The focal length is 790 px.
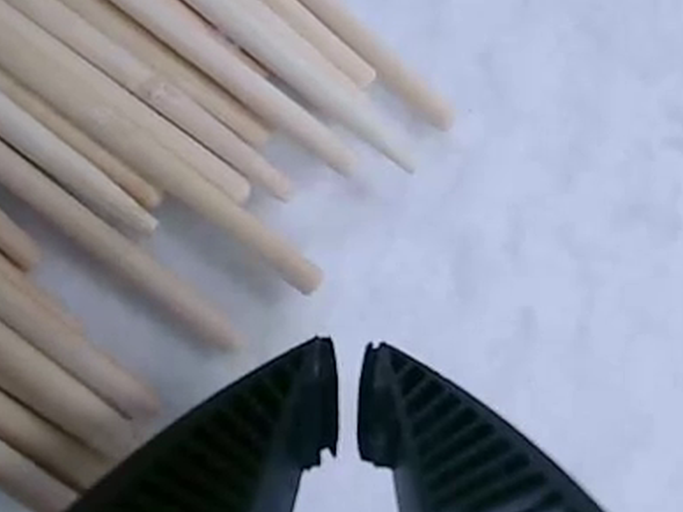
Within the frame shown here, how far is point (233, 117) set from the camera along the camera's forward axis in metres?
0.14

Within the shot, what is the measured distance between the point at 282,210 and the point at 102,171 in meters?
0.03

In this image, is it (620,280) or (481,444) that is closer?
(481,444)

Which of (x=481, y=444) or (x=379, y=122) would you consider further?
(x=379, y=122)

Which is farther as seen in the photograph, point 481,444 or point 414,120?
point 414,120

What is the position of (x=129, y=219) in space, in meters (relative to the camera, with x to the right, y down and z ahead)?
(-0.036, -0.006, 0.138)

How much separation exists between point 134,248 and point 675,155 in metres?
0.12

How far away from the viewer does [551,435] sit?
0.16 meters

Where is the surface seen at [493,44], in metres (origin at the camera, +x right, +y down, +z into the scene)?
(0.032, -0.045, 0.167)

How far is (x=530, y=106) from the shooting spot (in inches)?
6.61

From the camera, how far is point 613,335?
0.555 ft

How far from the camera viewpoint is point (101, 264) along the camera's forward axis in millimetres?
142

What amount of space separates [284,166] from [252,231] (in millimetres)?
17

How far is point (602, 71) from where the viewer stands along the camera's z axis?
17.4 centimetres

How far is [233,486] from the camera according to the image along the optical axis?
0.319 feet

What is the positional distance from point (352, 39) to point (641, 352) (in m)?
0.09

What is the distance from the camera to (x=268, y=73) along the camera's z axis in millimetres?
146

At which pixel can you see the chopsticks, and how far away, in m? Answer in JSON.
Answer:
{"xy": [37, 127], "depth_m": 0.134}
